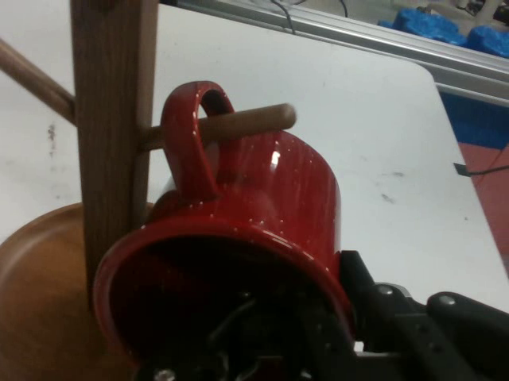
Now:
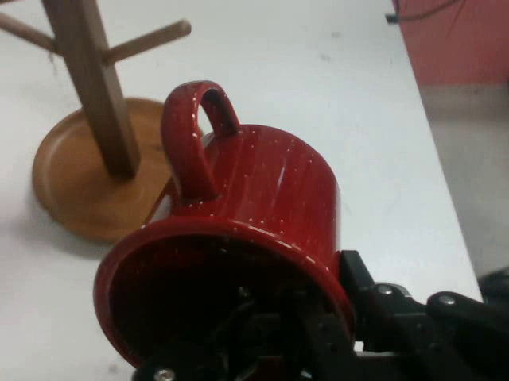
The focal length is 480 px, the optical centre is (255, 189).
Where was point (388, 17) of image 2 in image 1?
[458, 167]
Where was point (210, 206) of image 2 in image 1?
moved
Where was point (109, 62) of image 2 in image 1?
[145, 147]
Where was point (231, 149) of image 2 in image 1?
moved
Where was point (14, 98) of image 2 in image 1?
out of view
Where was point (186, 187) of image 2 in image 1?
moved
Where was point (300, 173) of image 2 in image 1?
moved
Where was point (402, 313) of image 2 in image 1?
on the gripper
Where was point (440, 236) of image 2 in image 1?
out of view
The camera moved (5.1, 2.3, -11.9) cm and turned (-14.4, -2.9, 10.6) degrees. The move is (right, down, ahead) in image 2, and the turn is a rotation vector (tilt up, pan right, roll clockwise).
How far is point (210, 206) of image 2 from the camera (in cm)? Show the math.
Same point in image 1: it moved, so can't triangulate
Estimated depth ≈ 13.5 cm
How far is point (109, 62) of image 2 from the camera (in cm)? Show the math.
Same point in image 1: (145, 147)
Lens distortion: small
Without the rotation = (145, 147) rotated by (14.4, 2.9, -10.6) degrees = (148, 42)
Disparity in x = 148 - 109 = 39 px
Pixels from centre = 148 - 255 = -107 px
Depth = (focal length · move right - pixels from centre · move ahead) / disparity = (480 · 5.1 - (-107) · (-11.9)) / 39 = (2448 - 1273.3) / 39 = 1174.7 / 39 = 30.1 cm
